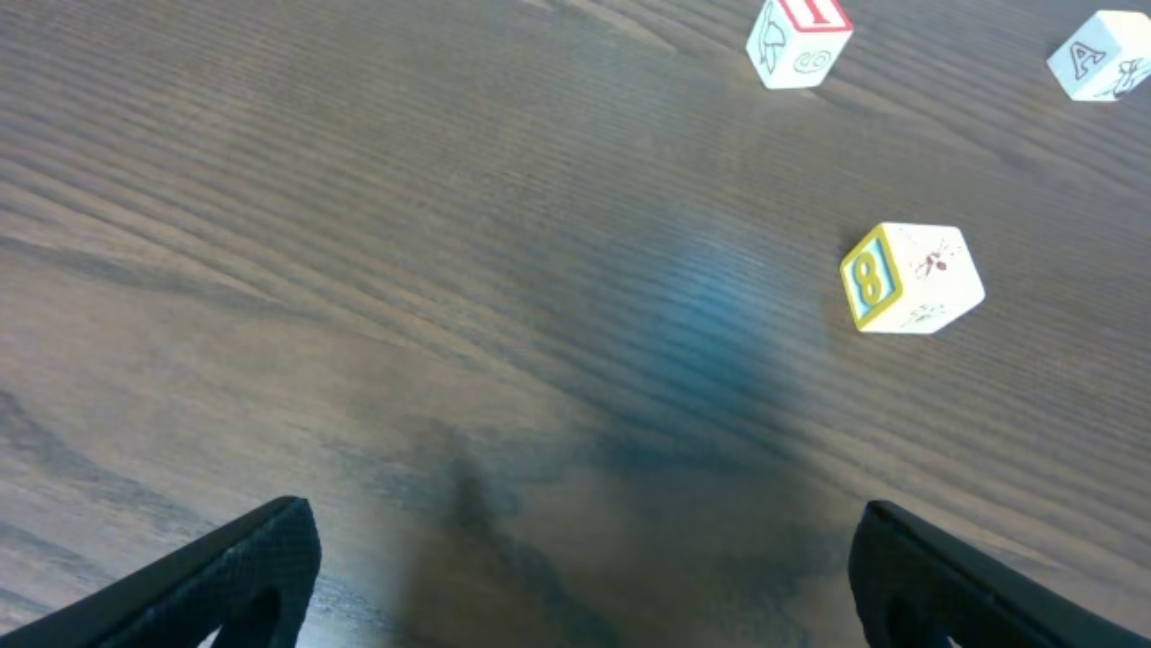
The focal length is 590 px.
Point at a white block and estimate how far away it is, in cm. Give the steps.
Pixel: (801, 33)
Endpoints: (747, 45), (844, 45)
Size in the image = 844 - 747 = 97 px
Physical size ≈ 4.3 cm
Distance from the camera = focal length · physical size / size in the image = 590 · 4.3 / 97 = 26.2 cm
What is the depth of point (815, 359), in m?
0.208
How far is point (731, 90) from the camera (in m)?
0.265
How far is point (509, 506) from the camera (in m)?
0.170
